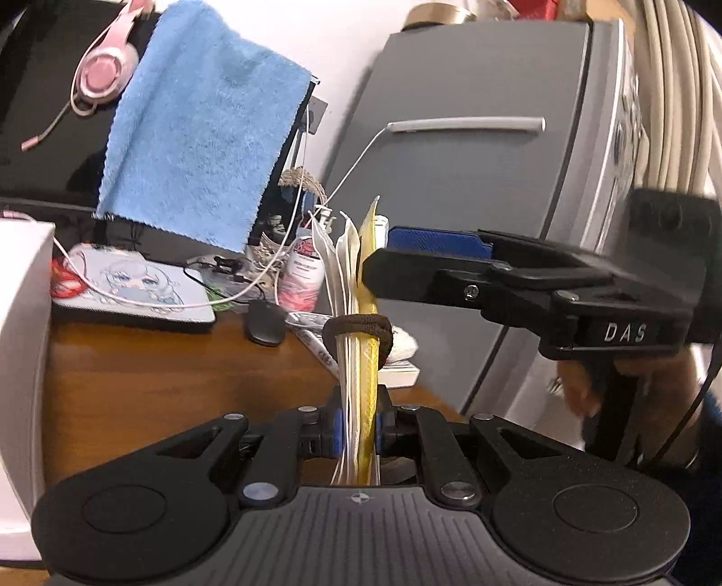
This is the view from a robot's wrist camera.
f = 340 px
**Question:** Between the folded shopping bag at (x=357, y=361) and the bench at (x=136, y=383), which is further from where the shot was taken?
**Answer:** The bench.

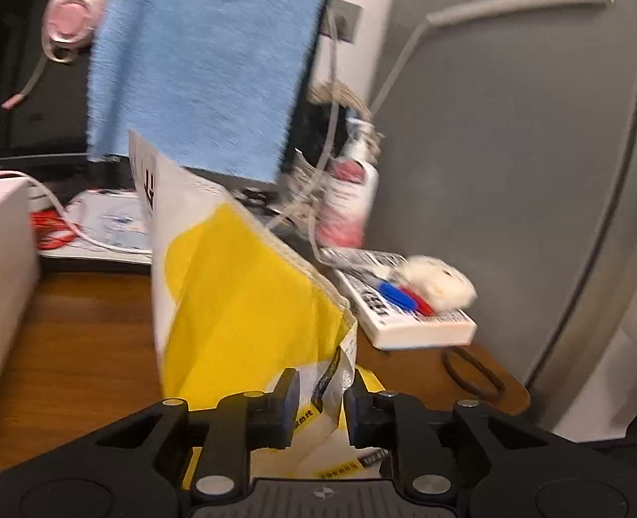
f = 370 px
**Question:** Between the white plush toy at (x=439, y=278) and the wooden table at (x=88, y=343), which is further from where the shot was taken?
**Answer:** The white plush toy.

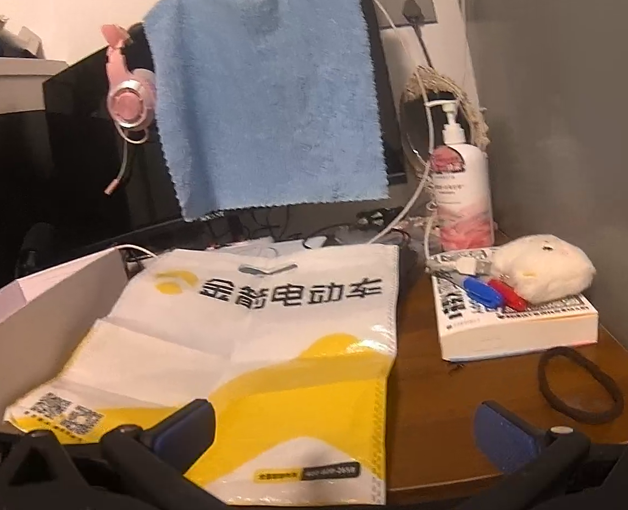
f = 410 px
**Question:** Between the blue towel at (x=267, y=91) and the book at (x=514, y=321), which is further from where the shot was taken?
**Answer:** The blue towel.

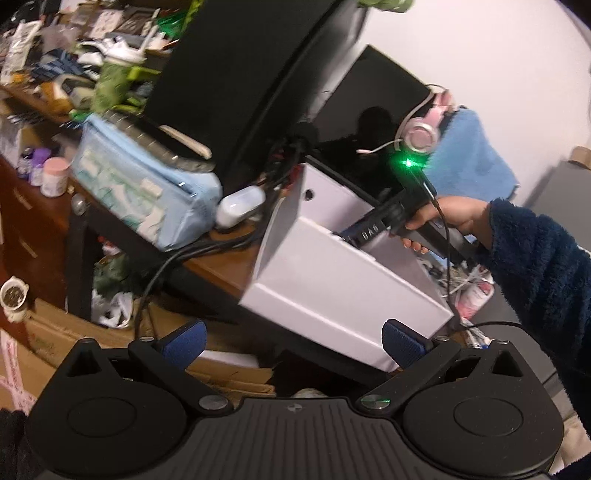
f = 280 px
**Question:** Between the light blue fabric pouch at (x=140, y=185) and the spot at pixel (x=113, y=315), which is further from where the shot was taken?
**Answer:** The spot at pixel (x=113, y=315).

